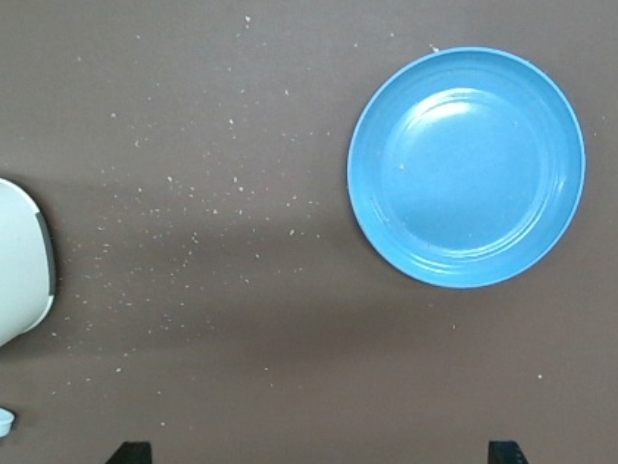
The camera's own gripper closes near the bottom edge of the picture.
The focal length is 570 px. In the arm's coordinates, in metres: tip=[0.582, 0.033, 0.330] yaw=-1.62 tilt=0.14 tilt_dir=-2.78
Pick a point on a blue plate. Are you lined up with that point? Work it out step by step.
Blue plate: at (465, 167)
Where the gripper would land: (323, 225)
Offset right in the image ≈ 0.122 m
Offset up in the image ≈ 0.048 m
Image right, in the arm's axes = (cos(yaw), sin(yaw)) = (cos(-1.62), sin(-1.62)) = (-0.049, -0.999)
Image up, in the arm's axes = (-sin(yaw), cos(yaw)) = (0.999, -0.049)
Move = offset right × image right + offset up × image up = 0.122 × (-0.049, -0.999) + 0.048 × (0.999, -0.049) = (0.042, -0.124) m
Goal = tip + move = (0.582, 0.033) + (0.042, -0.124) = (0.624, -0.091) m
Length of the move = √(0.042² + (-0.124)²) = 0.131 m
Lined up (within 0.02 m)? 0.131 ≥ 0.02, so no
